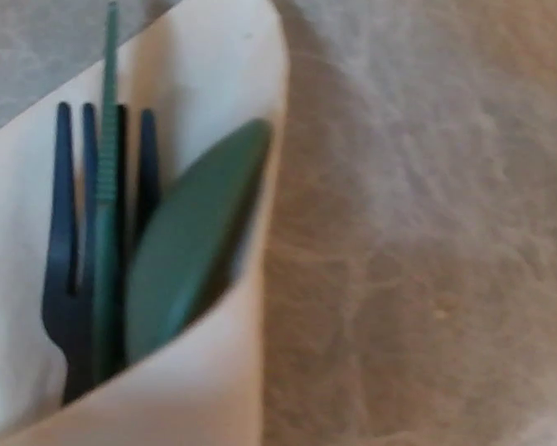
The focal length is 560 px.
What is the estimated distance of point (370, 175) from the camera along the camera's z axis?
10.7 cm

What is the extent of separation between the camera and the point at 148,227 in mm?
98

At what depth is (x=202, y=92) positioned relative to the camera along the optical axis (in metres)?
0.105

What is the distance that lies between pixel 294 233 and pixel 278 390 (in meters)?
0.031

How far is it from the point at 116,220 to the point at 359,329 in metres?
0.051

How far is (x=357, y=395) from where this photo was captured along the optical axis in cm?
10.8

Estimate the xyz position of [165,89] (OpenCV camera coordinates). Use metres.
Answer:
(-0.021, -0.026, 0.105)

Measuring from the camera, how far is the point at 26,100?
103mm

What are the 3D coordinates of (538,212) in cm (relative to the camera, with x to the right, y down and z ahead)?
(5.6, -0.3, 11.0)

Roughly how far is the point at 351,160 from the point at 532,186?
0.041 metres

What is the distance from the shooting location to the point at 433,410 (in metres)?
0.109

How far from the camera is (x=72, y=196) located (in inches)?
4.01

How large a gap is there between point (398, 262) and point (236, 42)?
0.053 metres

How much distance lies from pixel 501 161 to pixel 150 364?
80mm

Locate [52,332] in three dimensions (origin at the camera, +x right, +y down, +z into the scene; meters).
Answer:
(-0.044, 0.021, 0.101)

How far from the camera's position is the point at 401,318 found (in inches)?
4.26

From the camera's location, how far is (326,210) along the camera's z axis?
107 mm

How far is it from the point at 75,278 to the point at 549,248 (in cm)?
9.8
